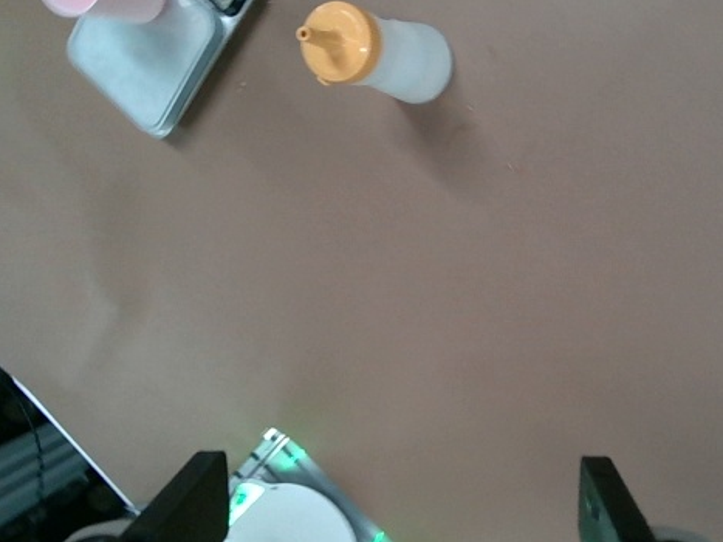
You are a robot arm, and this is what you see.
wrist frame vert delta from the gripper's centerline to the bottle (centimeters; positive means up): +17
the bottle sideways distance from gripper (centimeters; use signs: + is right): -2
distance camera to the bottle (centimeters): 45
